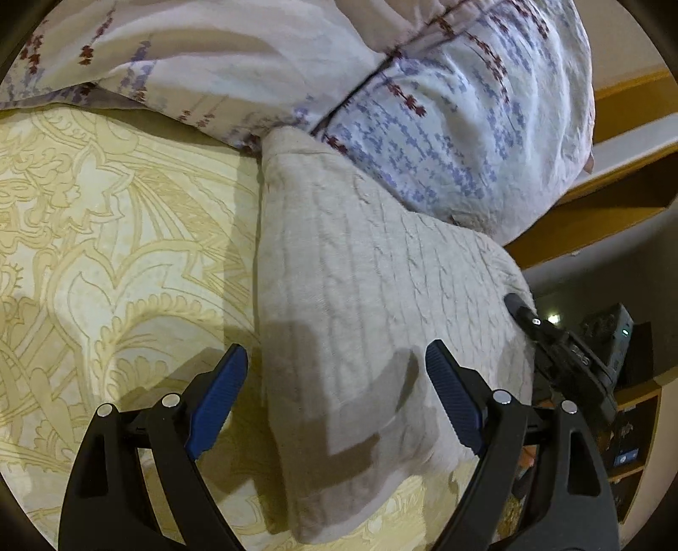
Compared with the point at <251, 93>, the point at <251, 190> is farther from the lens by 4.3 centimetres.
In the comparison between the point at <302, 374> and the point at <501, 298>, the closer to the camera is the point at <302, 374>.
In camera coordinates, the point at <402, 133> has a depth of 17.2 centimetres.
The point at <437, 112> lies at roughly 16.1 centimetres from the camera.
